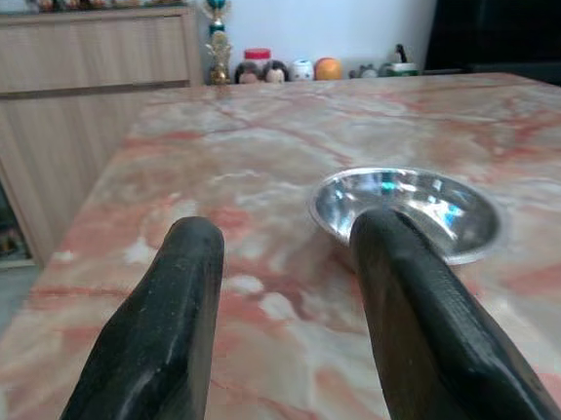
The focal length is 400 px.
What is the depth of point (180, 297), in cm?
6.7
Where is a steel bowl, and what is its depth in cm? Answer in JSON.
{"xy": [458, 216], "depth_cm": 32.2}
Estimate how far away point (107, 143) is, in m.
1.062
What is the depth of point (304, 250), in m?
0.337
